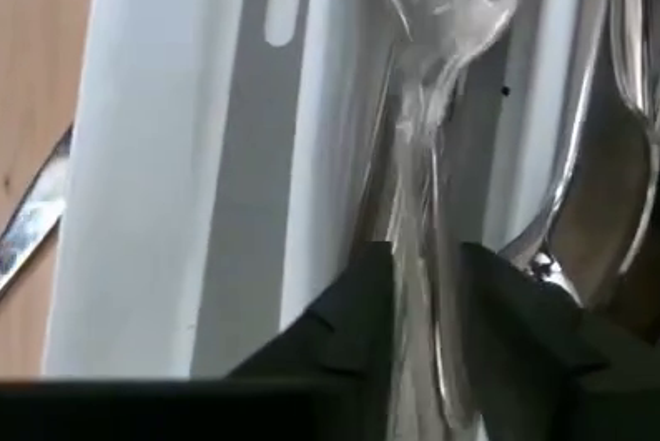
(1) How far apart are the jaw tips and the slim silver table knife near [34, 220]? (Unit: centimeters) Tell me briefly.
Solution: The gap is 17.5cm.
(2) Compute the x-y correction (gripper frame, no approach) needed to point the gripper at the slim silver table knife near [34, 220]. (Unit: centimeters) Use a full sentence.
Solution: It's 14.3cm to the left and 3.2cm down in the gripper's frame.
